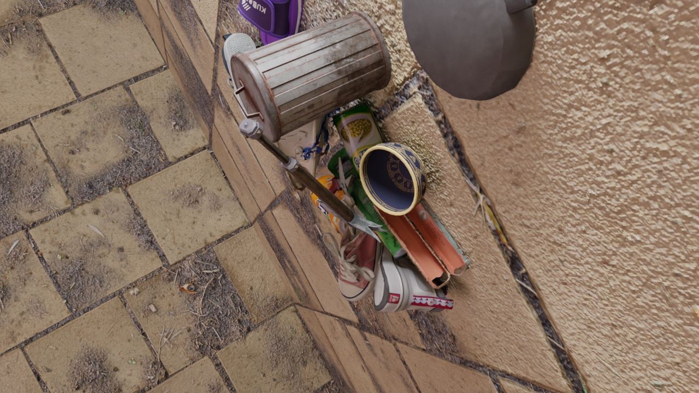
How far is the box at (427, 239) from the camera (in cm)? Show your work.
Opposite edges: (375, 205), (436, 288)
True size parallel to the image plane ≈ 16.7 cm
Size in the image = √((436 − 375)² + (288 − 205)²) = 103 px
Focal length ≈ 500 px
Depth = focal length × true size ÷ size in the image = 500 × 16.7 ÷ 103 = 81.1 cm
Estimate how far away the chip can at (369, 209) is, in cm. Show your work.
Opposite edges: (333, 155), (405, 253)
True size parallel to the image plane ≈ 21.9 cm
Size in the image = √((405 − 333)² + (253 − 155)²) = 122 px
Depth = focal length × true size ÷ size in the image = 500 × 21.9 ÷ 122 = 89.8 cm
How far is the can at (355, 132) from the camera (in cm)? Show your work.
Opposite edges: (335, 114), (358, 167)
True size parallel to the image plane ≈ 9.7 cm
Size in the image = √((358 − 335)² + (167 − 114)²) = 58 px
Depth = focal length × true size ÷ size in the image = 500 × 9.7 ÷ 58 = 83.6 cm
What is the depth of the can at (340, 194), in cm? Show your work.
Opposite edges: (323, 175), (340, 233)
True size parallel to the image plane ≈ 13.2 cm
Size in the image = √((340 − 323)² + (233 − 175)²) = 60 px
Depth = focal length × true size ÷ size in the image = 500 × 13.2 ÷ 60 = 110.0 cm
